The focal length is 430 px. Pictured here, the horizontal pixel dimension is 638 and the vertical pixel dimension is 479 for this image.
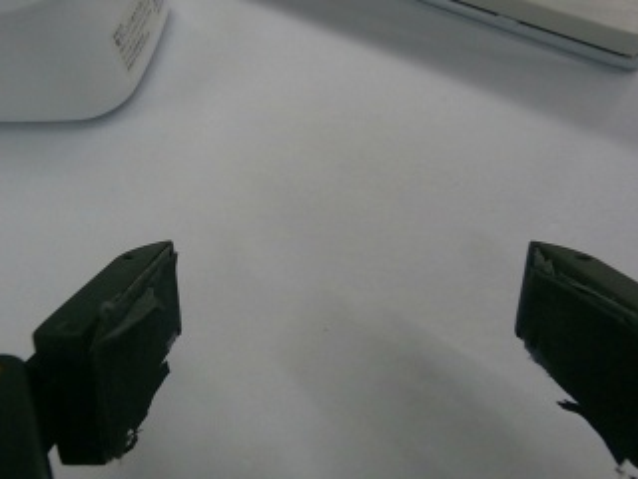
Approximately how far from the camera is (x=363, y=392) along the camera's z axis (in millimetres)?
130

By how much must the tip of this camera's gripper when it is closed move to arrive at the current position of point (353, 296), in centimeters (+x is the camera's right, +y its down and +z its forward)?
(0.5, 1.3, 3.3)

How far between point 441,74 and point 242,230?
11.6cm

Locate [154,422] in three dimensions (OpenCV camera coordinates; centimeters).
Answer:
(-4.9, 5.4, 12.8)

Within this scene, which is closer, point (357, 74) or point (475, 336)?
point (475, 336)

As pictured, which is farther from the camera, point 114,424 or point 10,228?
point 10,228

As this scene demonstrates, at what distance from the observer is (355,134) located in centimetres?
18.2

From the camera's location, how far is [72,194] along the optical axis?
172mm

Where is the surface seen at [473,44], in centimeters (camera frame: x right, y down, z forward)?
(7.3, -9.2, 20.6)

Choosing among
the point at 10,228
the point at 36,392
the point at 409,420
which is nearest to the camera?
the point at 36,392

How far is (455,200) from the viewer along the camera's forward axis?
0.163 metres

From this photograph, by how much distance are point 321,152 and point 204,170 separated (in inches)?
1.91

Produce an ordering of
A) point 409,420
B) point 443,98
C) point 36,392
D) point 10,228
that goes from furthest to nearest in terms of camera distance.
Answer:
point 443,98 → point 10,228 → point 409,420 → point 36,392

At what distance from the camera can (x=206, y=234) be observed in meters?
0.160

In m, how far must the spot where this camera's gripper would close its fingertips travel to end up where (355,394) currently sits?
0.044

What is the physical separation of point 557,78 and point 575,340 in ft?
0.510

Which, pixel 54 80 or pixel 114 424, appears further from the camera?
pixel 54 80

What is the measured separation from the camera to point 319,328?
0.140 m

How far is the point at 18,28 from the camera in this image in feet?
0.482

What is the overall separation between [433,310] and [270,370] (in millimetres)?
56

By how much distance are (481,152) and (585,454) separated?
10.8cm

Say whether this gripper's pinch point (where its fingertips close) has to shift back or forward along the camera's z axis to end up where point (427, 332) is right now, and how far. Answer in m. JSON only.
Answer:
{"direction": "forward", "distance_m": 0.026}

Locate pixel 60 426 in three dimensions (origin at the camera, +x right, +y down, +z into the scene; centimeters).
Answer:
(-3.9, 2.8, 6.4)

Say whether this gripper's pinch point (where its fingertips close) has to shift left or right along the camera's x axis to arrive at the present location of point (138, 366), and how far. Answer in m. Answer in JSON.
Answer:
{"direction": "left", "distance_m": 0.038}

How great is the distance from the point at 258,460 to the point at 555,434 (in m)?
0.084

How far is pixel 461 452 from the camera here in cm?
12.1

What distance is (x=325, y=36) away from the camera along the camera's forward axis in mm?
215
